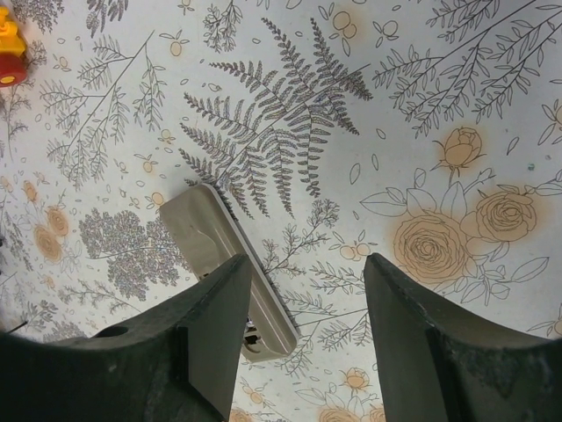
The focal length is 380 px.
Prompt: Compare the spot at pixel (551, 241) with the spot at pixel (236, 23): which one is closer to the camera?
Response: The closer one is the spot at pixel (551, 241).

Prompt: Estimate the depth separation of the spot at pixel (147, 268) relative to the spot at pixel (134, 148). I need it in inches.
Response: Estimated 1.8in.

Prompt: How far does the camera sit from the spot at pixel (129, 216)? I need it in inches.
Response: Depth: 12.4in.

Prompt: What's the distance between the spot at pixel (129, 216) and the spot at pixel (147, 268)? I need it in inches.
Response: Best guess: 1.9in.

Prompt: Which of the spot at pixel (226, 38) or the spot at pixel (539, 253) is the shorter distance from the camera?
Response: The spot at pixel (539, 253), by the look of it.

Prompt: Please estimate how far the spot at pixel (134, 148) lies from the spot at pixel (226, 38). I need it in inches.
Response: Close to 4.5in.

